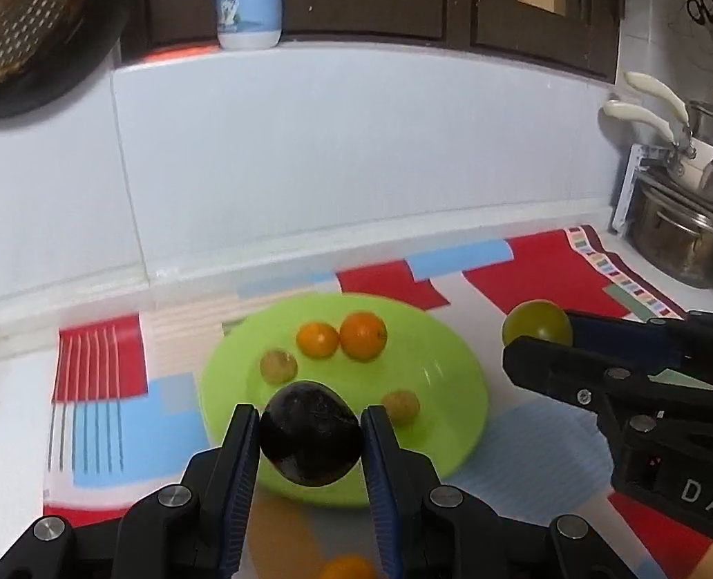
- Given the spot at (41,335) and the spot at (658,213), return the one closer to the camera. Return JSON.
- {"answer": "spot at (41,335)"}
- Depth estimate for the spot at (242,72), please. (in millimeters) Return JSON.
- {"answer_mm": 319}
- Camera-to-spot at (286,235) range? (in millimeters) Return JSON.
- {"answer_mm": 421}
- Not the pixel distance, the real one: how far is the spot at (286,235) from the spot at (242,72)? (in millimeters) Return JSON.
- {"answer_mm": 169}
